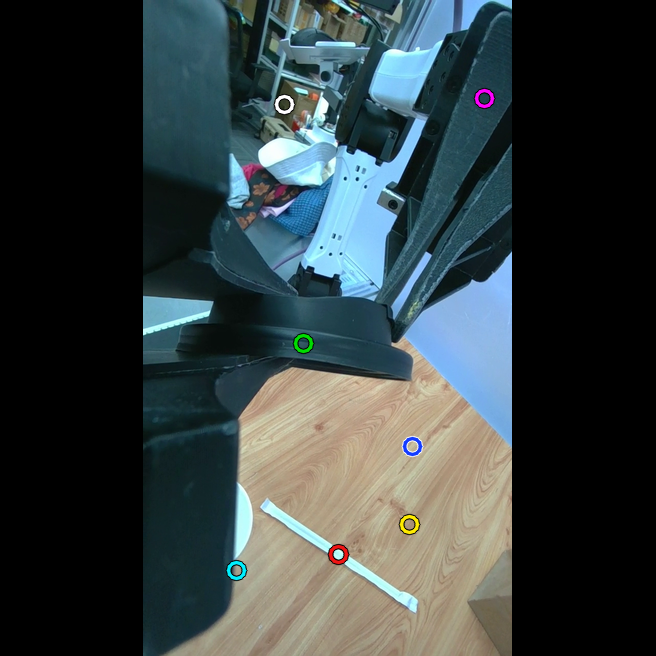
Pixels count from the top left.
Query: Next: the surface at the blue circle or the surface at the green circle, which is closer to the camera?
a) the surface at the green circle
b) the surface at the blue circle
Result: a
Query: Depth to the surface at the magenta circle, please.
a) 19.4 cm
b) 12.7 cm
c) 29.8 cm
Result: b
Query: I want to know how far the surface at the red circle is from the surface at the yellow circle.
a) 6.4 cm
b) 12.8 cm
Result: b
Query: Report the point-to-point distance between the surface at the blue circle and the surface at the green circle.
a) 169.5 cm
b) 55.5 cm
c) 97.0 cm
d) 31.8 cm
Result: b
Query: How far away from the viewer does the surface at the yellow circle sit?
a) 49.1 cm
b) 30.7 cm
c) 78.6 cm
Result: a
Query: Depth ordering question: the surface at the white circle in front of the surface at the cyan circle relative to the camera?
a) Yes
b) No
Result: b
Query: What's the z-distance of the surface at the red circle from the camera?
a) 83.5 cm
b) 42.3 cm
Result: b
